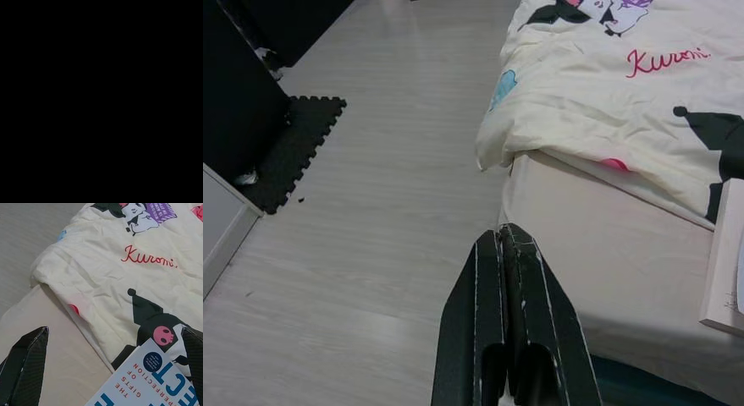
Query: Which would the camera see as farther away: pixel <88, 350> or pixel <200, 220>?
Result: pixel <200, 220>
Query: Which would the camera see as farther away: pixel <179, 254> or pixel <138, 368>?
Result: pixel <179, 254>
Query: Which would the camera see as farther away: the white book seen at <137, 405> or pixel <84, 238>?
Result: pixel <84, 238>
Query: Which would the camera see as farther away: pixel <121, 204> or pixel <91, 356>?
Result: pixel <121, 204>
